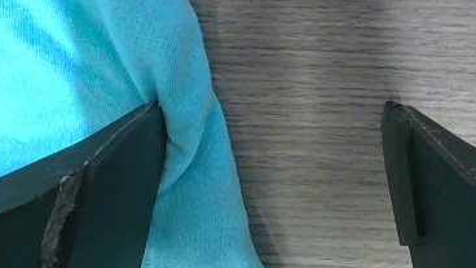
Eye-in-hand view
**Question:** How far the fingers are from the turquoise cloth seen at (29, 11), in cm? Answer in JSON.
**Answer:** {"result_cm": 7.3}

